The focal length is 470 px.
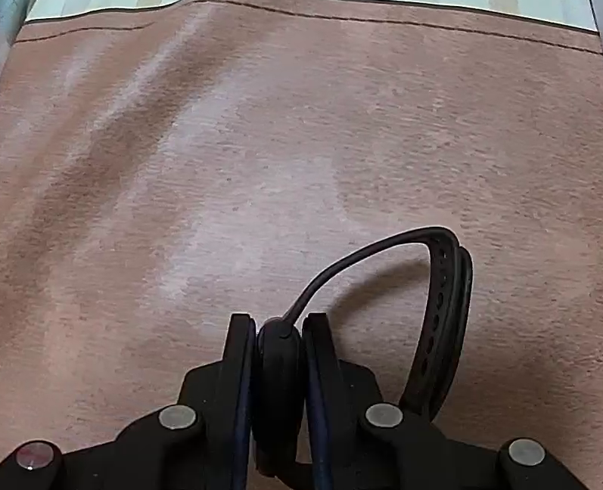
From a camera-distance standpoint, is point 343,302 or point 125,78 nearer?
point 343,302

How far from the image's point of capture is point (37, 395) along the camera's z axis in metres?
0.149

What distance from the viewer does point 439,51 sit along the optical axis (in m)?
0.158

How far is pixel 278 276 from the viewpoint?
150 millimetres

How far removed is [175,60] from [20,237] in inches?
3.69

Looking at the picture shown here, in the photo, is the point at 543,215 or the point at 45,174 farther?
the point at 45,174

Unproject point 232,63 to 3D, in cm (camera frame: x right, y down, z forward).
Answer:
(-2.6, -6.8, 16.3)

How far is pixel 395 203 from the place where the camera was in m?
0.150

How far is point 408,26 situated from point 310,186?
0.247 feet

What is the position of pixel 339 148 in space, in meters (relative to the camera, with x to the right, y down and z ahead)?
(0.013, -0.033, 0.155)

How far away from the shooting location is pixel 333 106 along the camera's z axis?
15.8 centimetres

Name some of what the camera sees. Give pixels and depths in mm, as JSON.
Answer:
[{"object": "black wristband", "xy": [431, 298], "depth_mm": 112}, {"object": "pink mat", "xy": [197, 147], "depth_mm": 160}]

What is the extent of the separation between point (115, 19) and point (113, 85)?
1.50 inches

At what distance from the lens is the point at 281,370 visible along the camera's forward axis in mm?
99

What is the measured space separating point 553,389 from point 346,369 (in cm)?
8.6

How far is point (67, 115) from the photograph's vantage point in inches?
6.64

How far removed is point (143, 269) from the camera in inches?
6.07

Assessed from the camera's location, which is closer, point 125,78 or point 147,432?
point 147,432
